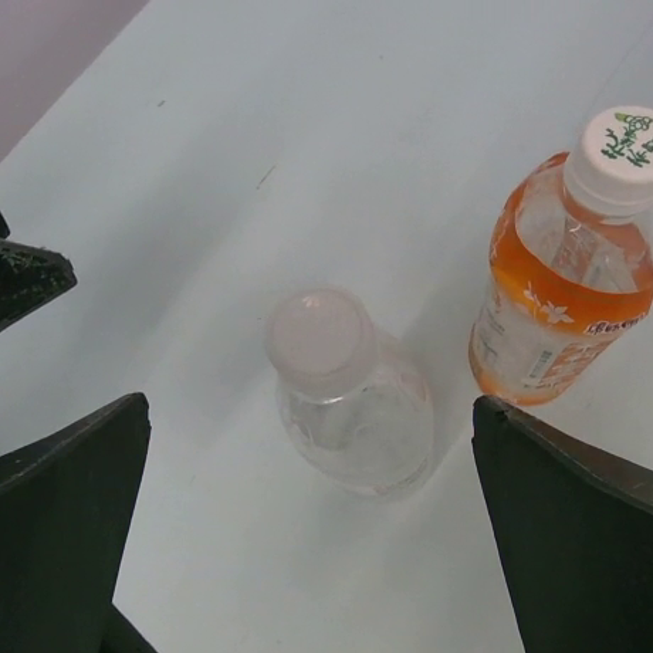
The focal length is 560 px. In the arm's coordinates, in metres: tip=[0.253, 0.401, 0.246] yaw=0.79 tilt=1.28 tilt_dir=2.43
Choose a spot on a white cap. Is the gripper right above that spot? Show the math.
White cap: at (626, 156)
Where the gripper would land: (352, 455)
Error right in the image ≈ 0.094 m
Error up in the image ≈ 0.072 m
Image right, in the arm's axes = (cos(yaw), sin(yaw)) = (cos(0.79), sin(0.79)) = (0.704, 0.710)
Image up, in the arm's axes = (-sin(yaw), cos(yaw)) = (-0.710, 0.704)
Move = error right × image right + error up × image up = 0.094 × (0.704, 0.710) + 0.072 × (-0.710, 0.704) = (0.015, 0.117) m
Target = tip + move = (0.253, 0.401) + (0.015, 0.117) = (0.268, 0.518) m
Length of the move = √(0.015² + 0.117²) = 0.118 m
Lined up (within 0.02 m)? 0.118 ≥ 0.02, so no
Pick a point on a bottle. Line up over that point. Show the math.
Bottle: at (572, 283)
Where the gripper would land: (352, 455)
Error right in the image ≈ 0.084 m
Error up in the image ≈ 0.054 m
Image right, in the arm's axes = (cos(yaw), sin(yaw)) = (cos(0.79), sin(0.79)) = (0.704, 0.710)
Image up, in the arm's axes = (-sin(yaw), cos(yaw)) = (-0.710, 0.704)
Move = error right × image right + error up × image up = 0.084 × (0.704, 0.710) + 0.054 × (-0.710, 0.704) = (0.021, 0.098) m
Target = tip + move = (0.253, 0.401) + (0.021, 0.098) = (0.274, 0.499) m
Length of the move = √(0.021² + 0.098²) = 0.100 m
Lined up before moving (within 0.02 m)? 0.100 ≥ 0.02, so no
